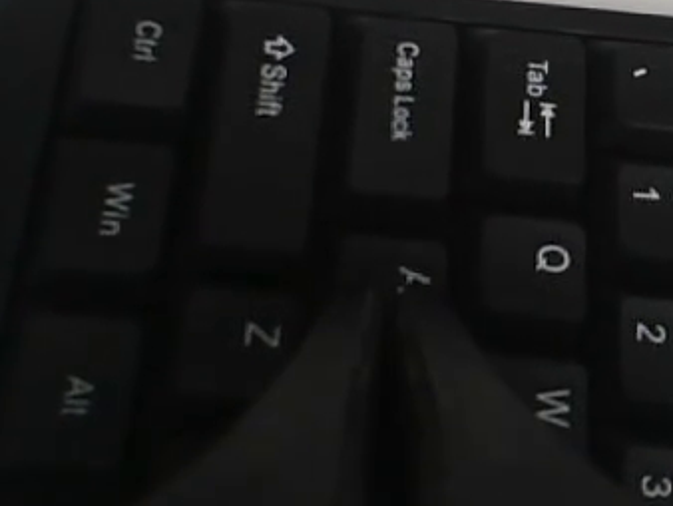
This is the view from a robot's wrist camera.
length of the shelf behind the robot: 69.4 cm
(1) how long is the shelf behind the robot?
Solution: the shelf behind the robot is 69.4 cm long.
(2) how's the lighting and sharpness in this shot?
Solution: very dark and a bit blurry
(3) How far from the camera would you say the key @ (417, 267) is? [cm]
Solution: About 13.2 cm from the camera.
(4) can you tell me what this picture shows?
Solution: it's a dim close-up of part of a black keyboard turned sideways, with two dark gripper fingers reaching in from the bottom.
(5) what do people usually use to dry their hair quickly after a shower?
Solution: a hair dryer
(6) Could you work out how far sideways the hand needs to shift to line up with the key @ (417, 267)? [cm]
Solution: About 0.5 cm right.
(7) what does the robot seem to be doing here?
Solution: pressing or reaching for a keyboard key
